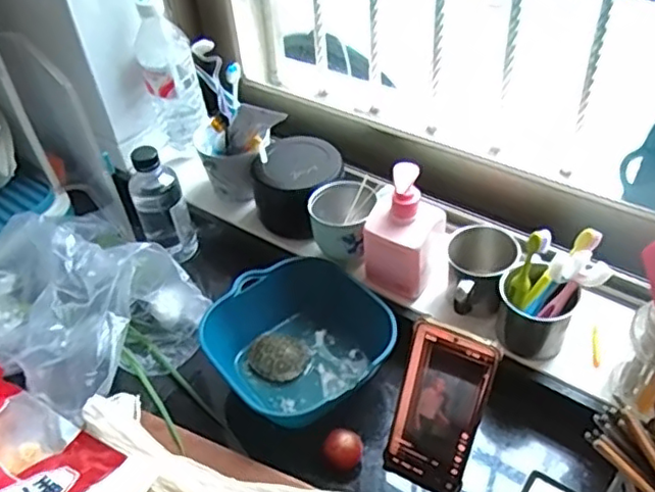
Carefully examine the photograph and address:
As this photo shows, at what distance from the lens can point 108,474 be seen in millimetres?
574

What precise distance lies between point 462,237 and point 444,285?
0.214 feet

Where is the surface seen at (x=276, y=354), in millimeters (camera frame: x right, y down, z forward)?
(-55, 119, 691)

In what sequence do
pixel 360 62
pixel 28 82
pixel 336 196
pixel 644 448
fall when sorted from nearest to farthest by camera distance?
pixel 644 448, pixel 336 196, pixel 28 82, pixel 360 62

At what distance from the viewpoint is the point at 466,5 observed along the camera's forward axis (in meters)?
0.82

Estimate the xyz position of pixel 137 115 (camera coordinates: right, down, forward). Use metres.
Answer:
(-0.265, -0.181, 0.881)

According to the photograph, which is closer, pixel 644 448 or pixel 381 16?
pixel 644 448

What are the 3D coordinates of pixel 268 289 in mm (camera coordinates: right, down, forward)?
(-66, 49, 716)

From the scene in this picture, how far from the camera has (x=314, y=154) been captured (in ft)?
2.52

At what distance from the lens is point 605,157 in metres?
0.82

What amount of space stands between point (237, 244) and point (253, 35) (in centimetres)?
36.7

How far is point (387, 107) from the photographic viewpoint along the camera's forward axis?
1.01m

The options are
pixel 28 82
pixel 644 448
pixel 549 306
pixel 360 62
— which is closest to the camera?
pixel 644 448

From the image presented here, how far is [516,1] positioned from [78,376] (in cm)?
66.5

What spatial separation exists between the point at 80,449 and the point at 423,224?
407 millimetres

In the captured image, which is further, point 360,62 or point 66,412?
point 360,62

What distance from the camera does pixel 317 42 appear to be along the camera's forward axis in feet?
3.31

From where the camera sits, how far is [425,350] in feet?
1.85

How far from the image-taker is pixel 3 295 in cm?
79.6

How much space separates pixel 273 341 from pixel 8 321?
332 mm

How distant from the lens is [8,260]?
0.82 metres

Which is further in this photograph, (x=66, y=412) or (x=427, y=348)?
(x=66, y=412)

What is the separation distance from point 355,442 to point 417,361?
109 millimetres
